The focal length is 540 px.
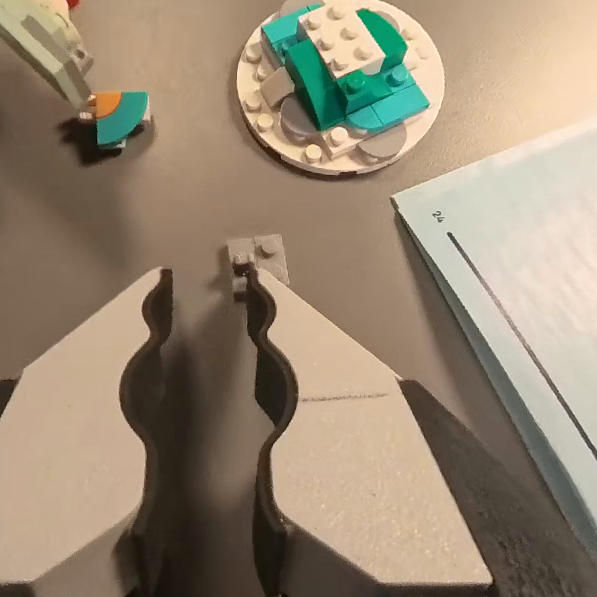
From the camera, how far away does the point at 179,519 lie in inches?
5.43

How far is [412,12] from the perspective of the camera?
7.64 inches

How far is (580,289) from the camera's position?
0.533ft

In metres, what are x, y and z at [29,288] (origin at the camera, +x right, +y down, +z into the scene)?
(-0.081, -0.003, 0.151)

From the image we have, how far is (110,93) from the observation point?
0.162 m

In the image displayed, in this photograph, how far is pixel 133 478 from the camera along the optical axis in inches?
2.88

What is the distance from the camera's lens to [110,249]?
6.21 inches

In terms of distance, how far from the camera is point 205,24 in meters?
0.185

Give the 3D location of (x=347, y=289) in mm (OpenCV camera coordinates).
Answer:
(12, -2, 163)

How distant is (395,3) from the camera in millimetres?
195

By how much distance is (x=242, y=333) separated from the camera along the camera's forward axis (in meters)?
0.155
